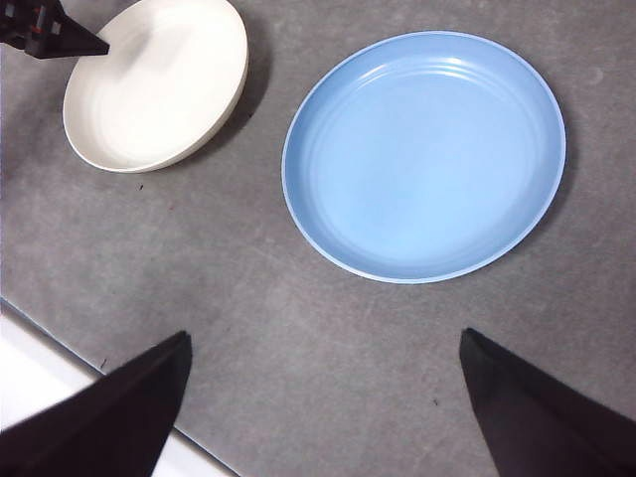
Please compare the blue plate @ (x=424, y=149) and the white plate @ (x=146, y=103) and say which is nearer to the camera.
the blue plate

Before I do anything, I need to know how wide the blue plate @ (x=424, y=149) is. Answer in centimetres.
approx. 20.0 centimetres

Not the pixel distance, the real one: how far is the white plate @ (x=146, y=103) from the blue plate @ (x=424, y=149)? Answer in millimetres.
approx. 279 millimetres

